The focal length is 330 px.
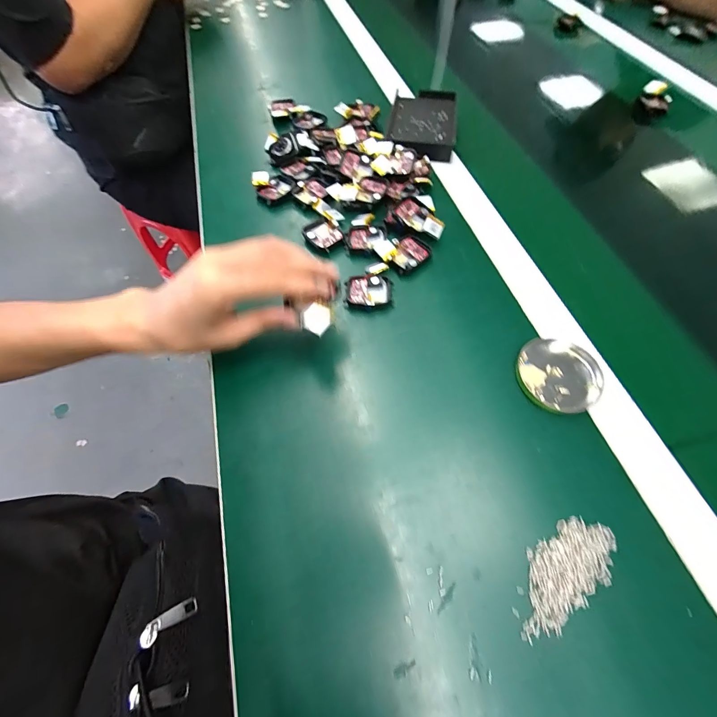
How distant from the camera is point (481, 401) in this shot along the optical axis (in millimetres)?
286

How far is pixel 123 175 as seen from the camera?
2.309 ft

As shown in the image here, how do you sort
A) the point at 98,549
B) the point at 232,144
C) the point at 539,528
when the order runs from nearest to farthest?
the point at 539,528 < the point at 98,549 < the point at 232,144

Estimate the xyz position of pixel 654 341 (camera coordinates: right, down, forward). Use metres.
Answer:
(0.368, -0.021, 0.410)

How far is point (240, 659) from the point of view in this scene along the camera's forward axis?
0.669 feet

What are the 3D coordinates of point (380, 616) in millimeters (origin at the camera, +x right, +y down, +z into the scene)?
(14, 166, 213)

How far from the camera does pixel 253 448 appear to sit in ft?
0.87

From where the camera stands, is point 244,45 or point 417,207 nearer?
point 417,207

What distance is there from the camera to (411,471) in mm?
259

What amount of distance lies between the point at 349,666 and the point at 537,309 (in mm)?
314

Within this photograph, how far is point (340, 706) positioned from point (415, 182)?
469 millimetres

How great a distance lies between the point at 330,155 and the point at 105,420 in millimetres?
1082

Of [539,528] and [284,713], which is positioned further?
[539,528]

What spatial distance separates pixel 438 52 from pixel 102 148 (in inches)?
41.33

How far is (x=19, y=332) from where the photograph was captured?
0.821 feet

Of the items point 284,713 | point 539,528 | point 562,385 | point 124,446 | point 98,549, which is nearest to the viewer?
point 284,713

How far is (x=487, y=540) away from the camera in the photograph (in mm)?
230

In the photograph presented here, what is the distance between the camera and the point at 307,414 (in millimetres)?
279

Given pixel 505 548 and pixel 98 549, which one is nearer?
pixel 505 548

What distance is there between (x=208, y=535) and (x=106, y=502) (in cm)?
15.7

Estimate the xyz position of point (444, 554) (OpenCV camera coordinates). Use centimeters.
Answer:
(5.9, 13.5, 22.7)

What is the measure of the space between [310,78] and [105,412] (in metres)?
1.09

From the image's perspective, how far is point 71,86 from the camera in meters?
0.55
